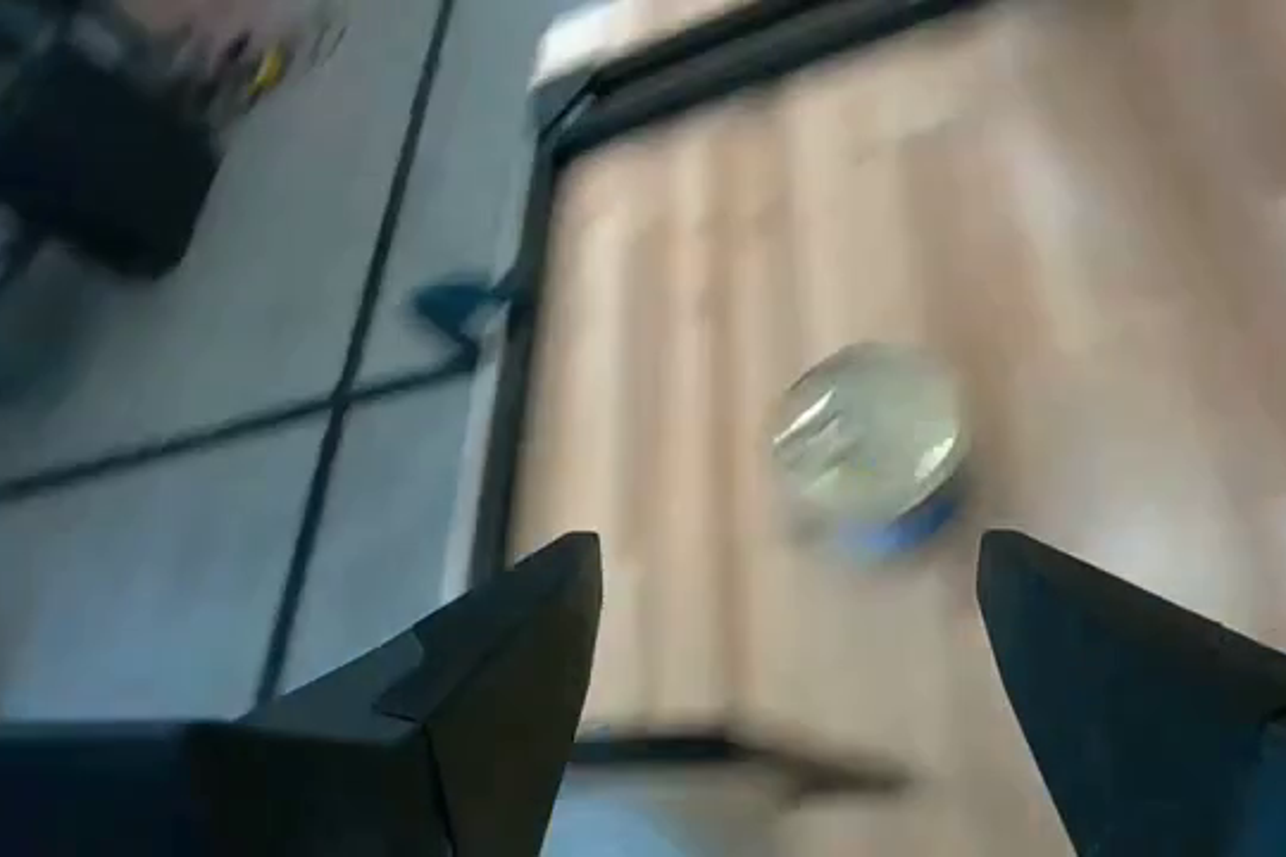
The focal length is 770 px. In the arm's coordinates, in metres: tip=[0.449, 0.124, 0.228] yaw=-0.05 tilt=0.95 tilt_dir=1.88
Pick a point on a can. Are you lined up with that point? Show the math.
Can: at (870, 436)
Spot straight below the gripper: (1032, 757)
Error right in the image ≈ -0.037 m
Error up in the image ≈ 0.125 m
Image right, in the arm's axes = (cos(yaw), sin(yaw)) = (cos(-0.05), sin(-0.05)) = (0.999, -0.050)
Image up, in the arm's axes = (-sin(yaw), cos(yaw)) = (0.050, 0.999)
Move = error right × image right + error up × image up = -0.037 × (0.999, -0.050) + 0.125 × (0.050, 0.999) = (-0.031, 0.127) m
Target = tip + move = (0.449, 0.124) + (-0.031, 0.127) = (0.418, 0.251) m
Length of the move = √((-0.031)² + 0.127²) = 0.131 m
Lined up (within 0.02 m)? 0.131 ≥ 0.02, so no
